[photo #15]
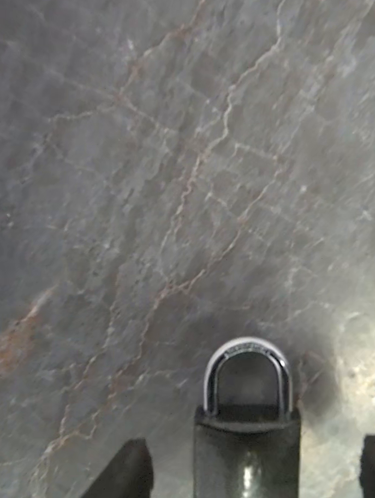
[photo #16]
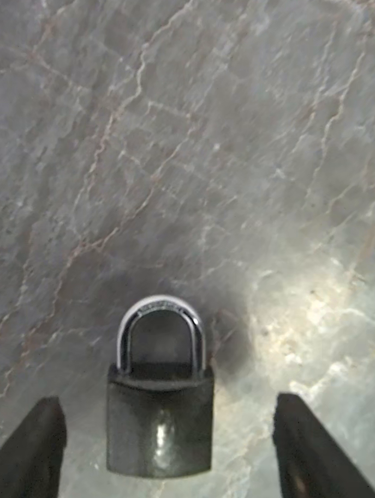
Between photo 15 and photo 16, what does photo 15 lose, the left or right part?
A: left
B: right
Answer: B
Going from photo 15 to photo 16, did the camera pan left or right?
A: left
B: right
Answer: B
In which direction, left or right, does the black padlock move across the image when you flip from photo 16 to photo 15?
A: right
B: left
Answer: A
